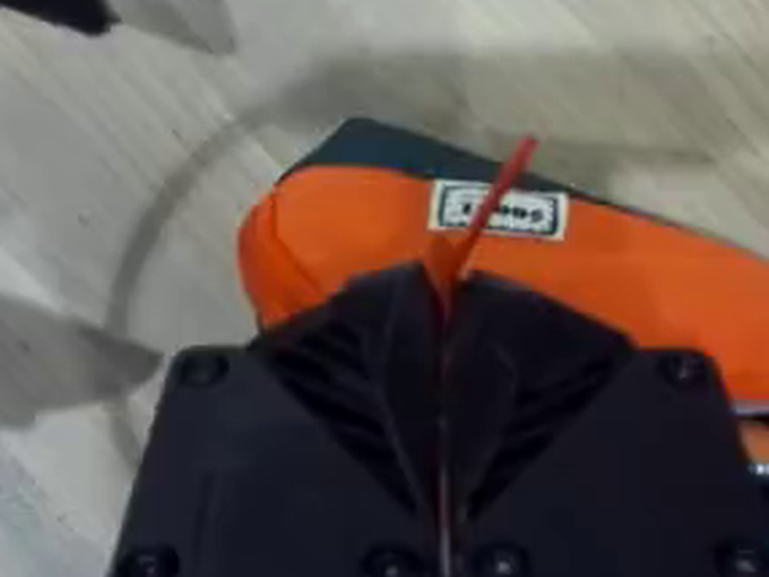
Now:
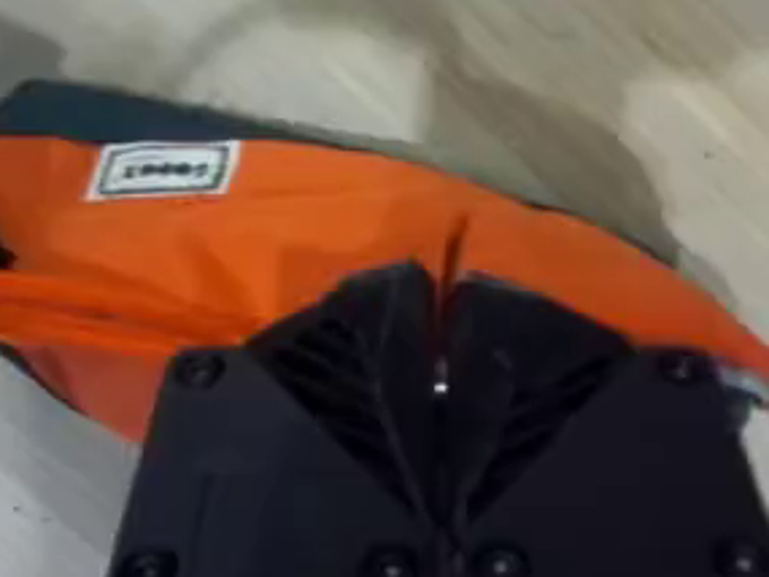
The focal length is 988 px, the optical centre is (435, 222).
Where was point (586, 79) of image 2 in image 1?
out of view
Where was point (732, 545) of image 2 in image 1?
on the gripper
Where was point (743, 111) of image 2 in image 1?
out of view
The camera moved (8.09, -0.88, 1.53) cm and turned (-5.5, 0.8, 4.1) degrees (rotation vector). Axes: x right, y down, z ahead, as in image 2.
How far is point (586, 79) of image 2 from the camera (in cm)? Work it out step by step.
Same point in image 1: out of view, so can't triangulate
Depth ≈ 29.4 cm
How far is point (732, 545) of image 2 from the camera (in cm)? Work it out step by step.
Same point in image 1: it moves with the camera, so can't triangulate
Depth ≈ 12.8 cm
